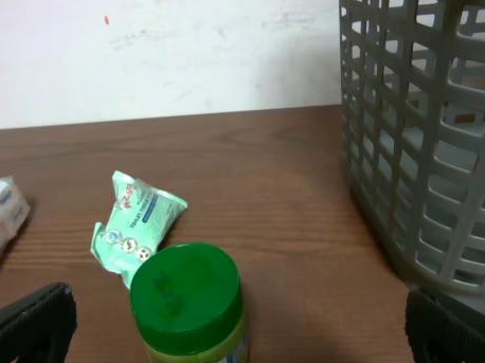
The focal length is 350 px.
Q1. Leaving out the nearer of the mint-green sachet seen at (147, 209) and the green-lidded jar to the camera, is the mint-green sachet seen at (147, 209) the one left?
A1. yes

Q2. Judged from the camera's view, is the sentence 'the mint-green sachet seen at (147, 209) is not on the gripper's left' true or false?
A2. false

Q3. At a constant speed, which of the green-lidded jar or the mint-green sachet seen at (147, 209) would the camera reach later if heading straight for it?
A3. the mint-green sachet

